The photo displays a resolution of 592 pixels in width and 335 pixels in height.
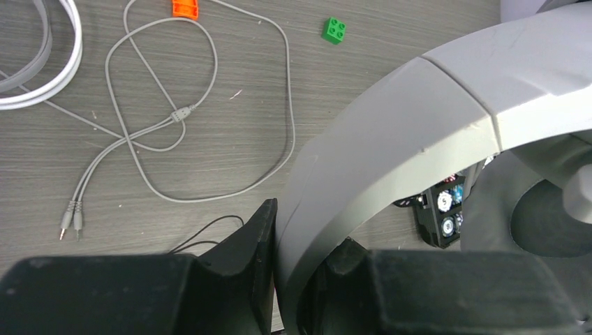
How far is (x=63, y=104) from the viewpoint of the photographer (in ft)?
1.19

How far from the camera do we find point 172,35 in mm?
417

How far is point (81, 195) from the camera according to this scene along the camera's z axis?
369 mm

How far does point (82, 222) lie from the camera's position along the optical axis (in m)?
0.37

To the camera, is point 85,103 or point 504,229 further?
point 85,103

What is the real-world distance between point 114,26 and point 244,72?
0.18m

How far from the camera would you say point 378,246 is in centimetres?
57.3

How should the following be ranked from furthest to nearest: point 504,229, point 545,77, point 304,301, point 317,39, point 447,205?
1. point 447,205
2. point 317,39
3. point 504,229
4. point 304,301
5. point 545,77

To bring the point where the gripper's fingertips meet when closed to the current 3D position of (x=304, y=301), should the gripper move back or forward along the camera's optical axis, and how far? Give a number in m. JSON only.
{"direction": "back", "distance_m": 0.057}

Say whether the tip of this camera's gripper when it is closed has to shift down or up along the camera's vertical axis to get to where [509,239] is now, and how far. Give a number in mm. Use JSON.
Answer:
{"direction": "down", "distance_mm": 18}

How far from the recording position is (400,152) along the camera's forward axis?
0.07 metres

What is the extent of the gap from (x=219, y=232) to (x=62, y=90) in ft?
0.88

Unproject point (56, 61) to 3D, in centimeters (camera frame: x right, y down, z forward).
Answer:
(-28.9, -13.1, 36.0)

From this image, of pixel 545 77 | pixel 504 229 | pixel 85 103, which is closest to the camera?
pixel 545 77

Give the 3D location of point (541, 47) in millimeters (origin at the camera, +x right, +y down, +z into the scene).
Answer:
(52, -26, 63)

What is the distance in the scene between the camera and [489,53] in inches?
2.65

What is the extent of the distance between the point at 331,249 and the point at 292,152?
1.371ft

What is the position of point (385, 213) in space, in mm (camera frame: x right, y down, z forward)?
(174, 86, 583)

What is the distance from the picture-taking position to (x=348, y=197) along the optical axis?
7.2cm

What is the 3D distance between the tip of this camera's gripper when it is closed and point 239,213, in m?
0.32

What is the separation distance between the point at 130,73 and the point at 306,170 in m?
0.40

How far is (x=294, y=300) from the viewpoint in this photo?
9.1 centimetres

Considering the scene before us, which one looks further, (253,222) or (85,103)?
(85,103)

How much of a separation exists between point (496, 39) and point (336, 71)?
19.19 inches

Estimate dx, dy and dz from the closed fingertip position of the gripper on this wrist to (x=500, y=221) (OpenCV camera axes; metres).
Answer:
(0.110, 0.010, 0.008)

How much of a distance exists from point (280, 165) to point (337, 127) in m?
0.40

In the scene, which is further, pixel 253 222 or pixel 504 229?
pixel 504 229
